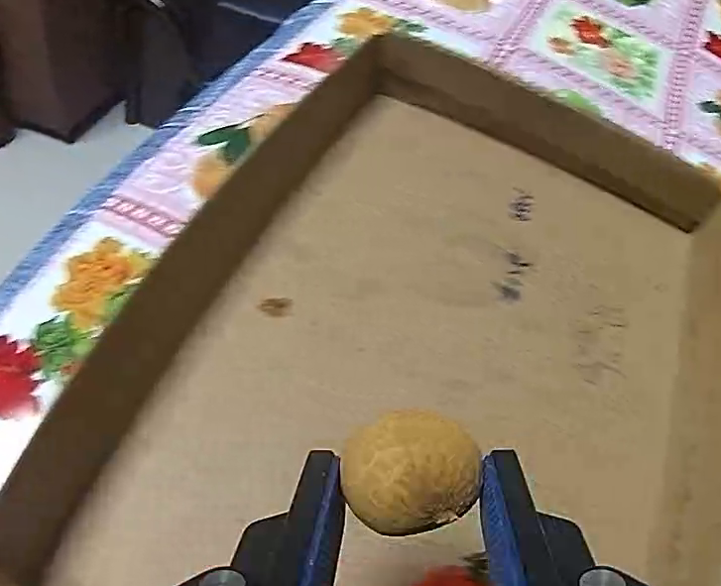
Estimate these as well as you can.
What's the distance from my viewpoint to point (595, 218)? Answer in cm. 29.4 centimetres
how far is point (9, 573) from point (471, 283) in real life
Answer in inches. 8.2 inches
